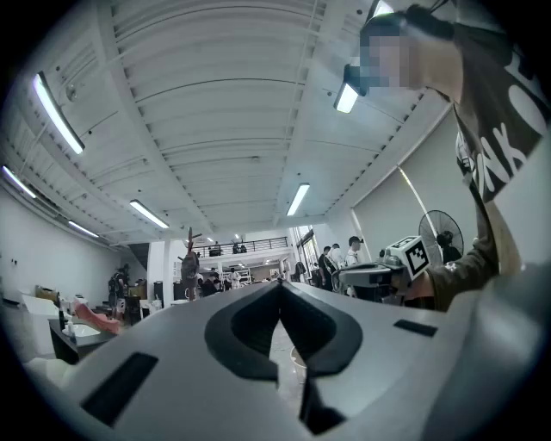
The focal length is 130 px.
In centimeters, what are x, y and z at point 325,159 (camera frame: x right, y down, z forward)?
(87.4, -108.8, 215.7)

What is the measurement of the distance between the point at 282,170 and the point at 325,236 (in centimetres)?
341.7

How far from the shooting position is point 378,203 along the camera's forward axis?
2687mm

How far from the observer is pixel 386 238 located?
2.610 meters

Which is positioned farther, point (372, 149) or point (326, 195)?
point (326, 195)

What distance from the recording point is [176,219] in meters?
2.996

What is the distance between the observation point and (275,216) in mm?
3840

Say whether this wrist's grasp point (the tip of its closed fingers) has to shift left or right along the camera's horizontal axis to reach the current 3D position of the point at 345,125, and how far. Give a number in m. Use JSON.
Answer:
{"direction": "right", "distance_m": 1.006}

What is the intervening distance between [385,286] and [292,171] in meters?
2.359

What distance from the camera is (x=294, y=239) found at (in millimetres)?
5489

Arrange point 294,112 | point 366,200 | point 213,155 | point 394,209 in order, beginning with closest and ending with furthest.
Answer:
point 294,112, point 213,155, point 394,209, point 366,200

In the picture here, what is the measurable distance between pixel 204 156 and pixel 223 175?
1.589ft

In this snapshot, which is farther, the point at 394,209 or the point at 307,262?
the point at 307,262

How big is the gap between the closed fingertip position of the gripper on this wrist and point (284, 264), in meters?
5.942

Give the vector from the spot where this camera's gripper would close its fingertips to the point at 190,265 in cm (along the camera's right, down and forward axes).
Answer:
(-64.0, 28.6, 71.3)

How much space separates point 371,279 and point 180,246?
6.543 metres

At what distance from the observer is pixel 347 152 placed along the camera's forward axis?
6.744ft

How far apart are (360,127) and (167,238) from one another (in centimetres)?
557.5

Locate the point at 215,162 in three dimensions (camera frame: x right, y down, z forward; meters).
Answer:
(-0.937, -0.880, 1.792)

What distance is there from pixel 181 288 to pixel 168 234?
1.746 metres

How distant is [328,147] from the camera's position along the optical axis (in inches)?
75.22

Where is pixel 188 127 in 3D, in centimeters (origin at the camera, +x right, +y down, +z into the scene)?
(-106.5, -111.5, 120.3)

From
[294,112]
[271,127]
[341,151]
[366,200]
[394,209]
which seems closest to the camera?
[294,112]

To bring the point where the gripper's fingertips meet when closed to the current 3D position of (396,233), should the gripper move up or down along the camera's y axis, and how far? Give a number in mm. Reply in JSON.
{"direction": "down", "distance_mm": 274}

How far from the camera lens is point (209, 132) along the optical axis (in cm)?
133.9

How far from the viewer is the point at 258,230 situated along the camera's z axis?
4.116m

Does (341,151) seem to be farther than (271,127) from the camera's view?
Yes
